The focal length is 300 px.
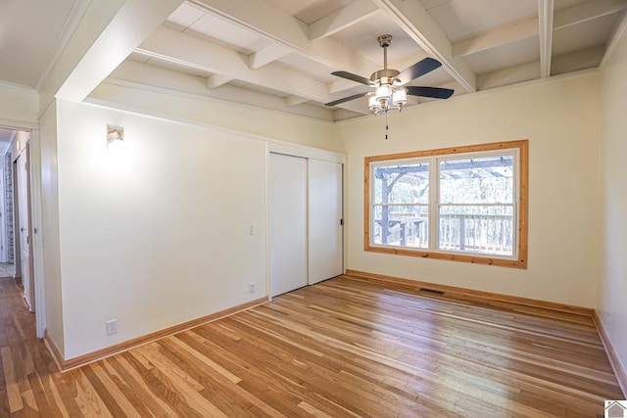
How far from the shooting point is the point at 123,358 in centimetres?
273

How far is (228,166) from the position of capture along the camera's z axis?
3.74 meters

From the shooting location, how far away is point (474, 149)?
4.22 meters

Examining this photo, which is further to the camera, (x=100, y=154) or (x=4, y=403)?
(x=100, y=154)

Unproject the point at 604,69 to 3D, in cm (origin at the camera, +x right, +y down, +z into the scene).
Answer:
(305, -146, 319)

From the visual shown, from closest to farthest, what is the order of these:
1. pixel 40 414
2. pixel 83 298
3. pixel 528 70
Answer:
pixel 40 414 → pixel 83 298 → pixel 528 70

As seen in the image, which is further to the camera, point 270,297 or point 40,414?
point 270,297

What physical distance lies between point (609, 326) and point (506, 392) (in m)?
1.42

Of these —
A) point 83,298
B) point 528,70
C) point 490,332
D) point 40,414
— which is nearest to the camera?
point 40,414

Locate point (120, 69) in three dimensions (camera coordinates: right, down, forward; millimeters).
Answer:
(-1886, -1363, 2982)

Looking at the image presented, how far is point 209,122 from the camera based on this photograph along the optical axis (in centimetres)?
364

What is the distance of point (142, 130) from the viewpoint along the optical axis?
301 cm

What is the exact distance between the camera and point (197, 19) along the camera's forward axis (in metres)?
2.54

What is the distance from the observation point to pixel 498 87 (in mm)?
3992

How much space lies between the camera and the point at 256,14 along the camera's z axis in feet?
7.39

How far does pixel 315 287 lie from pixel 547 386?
3.10 metres

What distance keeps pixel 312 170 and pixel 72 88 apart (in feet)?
10.5

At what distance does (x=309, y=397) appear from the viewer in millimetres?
2176

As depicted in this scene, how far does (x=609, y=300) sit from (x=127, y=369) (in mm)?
4309

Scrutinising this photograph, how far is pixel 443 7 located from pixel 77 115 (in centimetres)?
324

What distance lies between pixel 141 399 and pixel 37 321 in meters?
1.92

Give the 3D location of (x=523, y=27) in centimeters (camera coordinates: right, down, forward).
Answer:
(193, -166, 279)

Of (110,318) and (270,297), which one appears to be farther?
(270,297)
